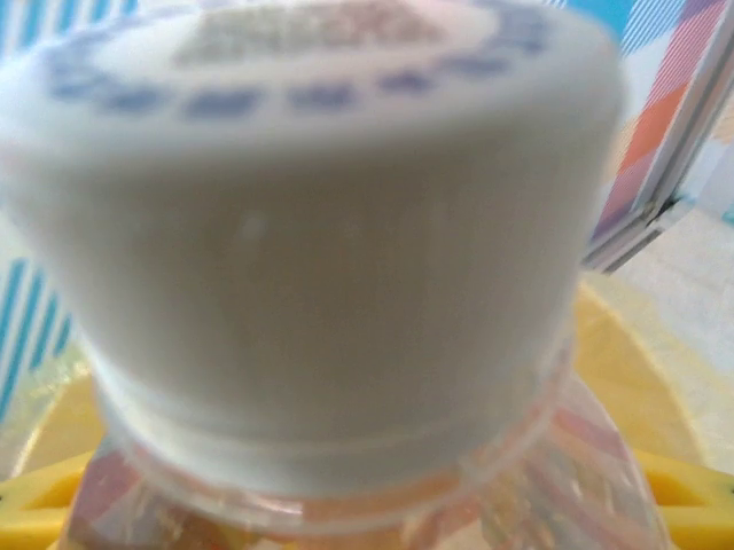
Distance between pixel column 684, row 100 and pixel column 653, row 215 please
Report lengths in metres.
My estimate is 0.162 metres.
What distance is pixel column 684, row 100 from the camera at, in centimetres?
The camera is 52.1 centimetres from pixel column 684, row 100.
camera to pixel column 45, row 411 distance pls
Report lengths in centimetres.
Depth: 18.2 centimetres.
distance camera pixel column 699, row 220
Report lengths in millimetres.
About 581 millimetres.
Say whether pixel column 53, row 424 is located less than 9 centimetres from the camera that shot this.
no
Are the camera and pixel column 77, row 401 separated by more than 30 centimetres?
no
